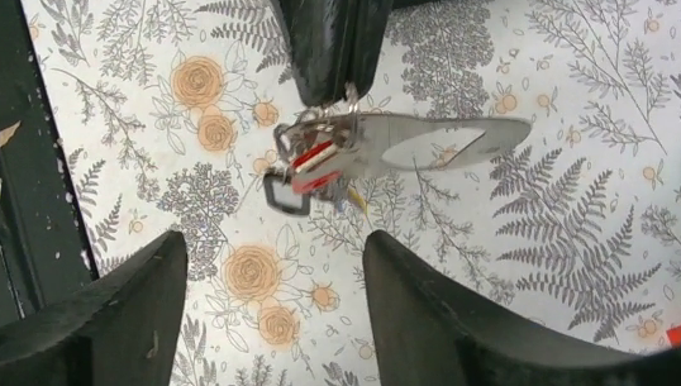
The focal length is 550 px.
Need depth of pixel (60, 3) from the camera. I need it in inches. Return JSON.
Answer:
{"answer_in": 15.7}
How far do you reckon pixel (119, 206) is from pixel (495, 190) (inches)? Return JSON.
Answer:
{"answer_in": 10.8}
What's the distance from my viewpoint to pixel (119, 206) (inches)? Return JSON.
Answer:
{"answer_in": 15.4}
Could you estimate how far pixel (495, 190) is from the camera (inches)? Return JSON.
Answer:
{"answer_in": 16.0}
How far into the scene is pixel (557, 23), counting from the camera (inches)? Return JSON.
Answer:
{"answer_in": 16.3}
What's the spatial distance between pixel (601, 308) and pixel (60, 3) (inches)? Return JSON.
Answer:
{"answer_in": 18.1}
